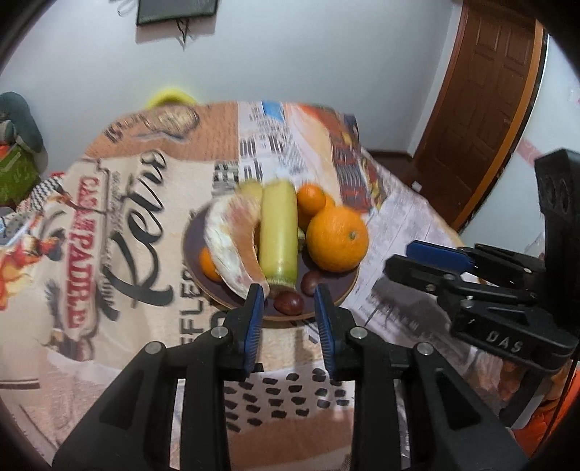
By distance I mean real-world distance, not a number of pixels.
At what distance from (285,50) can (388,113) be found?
103.9 centimetres

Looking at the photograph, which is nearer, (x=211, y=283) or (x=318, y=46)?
(x=211, y=283)

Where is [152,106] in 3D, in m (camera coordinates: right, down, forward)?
(-0.723, -0.664, 0.861)

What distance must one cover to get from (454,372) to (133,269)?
0.871 ft

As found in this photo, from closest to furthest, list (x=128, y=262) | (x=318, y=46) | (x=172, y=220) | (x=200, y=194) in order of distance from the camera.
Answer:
(x=128, y=262), (x=172, y=220), (x=200, y=194), (x=318, y=46)

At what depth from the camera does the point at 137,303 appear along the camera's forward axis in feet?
0.556

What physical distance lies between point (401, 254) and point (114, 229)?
37.1 cm

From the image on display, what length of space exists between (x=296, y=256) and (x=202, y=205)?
0.553ft

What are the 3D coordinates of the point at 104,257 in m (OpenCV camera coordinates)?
(-0.206, 0.027, 0.181)

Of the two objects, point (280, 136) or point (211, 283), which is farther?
point (280, 136)

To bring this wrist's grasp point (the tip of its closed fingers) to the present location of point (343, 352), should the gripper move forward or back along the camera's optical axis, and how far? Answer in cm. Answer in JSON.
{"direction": "back", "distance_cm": 6.0}

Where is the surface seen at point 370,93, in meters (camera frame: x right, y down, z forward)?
(0.591, -1.037, 1.340)

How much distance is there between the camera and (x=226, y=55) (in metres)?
0.854

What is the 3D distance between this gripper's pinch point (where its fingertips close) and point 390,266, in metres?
0.069

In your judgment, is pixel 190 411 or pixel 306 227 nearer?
pixel 190 411

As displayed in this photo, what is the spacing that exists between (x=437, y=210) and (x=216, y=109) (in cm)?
168.9

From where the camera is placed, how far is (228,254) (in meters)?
0.159

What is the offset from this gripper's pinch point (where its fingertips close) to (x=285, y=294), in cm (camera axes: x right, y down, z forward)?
(-0.4, 1.5, 4.8)

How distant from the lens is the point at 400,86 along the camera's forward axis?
53.21 inches

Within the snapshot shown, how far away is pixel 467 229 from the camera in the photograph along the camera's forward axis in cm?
102.4

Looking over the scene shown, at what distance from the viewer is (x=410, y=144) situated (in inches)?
74.86

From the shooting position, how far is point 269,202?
0.212 meters

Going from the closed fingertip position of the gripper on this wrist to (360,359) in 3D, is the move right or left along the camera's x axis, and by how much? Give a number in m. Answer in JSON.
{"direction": "right", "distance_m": 0.025}

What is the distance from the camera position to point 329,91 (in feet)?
4.051

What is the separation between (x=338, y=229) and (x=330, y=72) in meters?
1.391

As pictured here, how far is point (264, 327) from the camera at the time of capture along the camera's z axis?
0.616ft

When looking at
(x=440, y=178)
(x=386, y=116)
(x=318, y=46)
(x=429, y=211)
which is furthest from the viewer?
(x=440, y=178)
